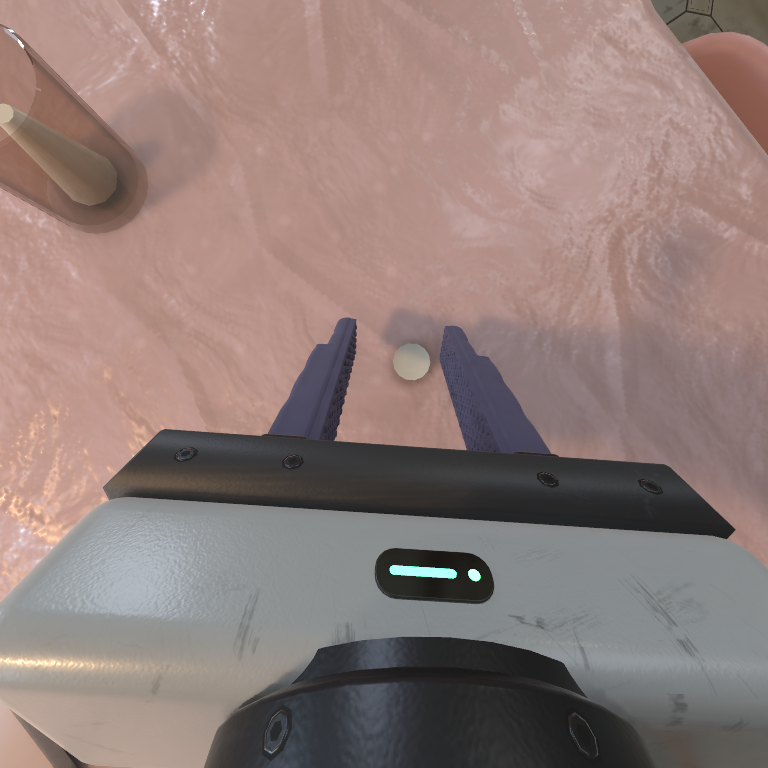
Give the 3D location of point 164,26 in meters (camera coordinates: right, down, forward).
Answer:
(-0.173, -0.282, 0.252)

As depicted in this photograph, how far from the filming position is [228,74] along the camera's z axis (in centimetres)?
25.2

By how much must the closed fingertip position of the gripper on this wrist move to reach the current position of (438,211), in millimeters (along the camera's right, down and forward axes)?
(33, -106, 44)

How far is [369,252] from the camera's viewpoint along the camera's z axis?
24.8 centimetres

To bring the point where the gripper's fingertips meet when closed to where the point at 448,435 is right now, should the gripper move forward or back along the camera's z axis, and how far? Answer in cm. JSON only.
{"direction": "forward", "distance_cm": 3.7}

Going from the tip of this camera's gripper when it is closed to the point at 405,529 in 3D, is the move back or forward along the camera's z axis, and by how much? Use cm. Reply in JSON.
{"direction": "back", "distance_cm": 14.7}

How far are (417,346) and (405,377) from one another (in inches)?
0.99

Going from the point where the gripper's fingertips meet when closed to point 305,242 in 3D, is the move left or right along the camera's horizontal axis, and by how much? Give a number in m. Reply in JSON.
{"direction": "left", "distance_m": 0.070}

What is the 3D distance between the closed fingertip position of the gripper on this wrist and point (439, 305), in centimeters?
6.1

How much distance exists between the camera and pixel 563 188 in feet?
0.829

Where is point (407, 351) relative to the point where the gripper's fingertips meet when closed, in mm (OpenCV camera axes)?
(8, 4, 35)

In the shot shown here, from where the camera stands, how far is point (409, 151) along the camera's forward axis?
0.821 feet

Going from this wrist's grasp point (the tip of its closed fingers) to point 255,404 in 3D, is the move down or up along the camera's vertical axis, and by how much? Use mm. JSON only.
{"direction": "down", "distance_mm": 44}

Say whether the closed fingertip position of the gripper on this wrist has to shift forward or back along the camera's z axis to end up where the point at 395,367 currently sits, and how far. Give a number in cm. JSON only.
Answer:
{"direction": "forward", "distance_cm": 3.4}

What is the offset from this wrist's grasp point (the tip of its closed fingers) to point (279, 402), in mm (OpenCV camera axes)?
(-88, 42, 35)

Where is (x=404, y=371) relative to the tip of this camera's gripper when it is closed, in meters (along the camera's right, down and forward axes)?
(0.006, 0.019, 0.035)

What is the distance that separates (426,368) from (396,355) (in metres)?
0.025

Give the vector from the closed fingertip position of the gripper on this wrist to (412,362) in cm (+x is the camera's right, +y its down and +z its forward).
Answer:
(1.2, 1.2, 3.5)

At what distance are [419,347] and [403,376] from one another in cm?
2.5

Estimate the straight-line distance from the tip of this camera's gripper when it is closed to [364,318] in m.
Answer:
0.051
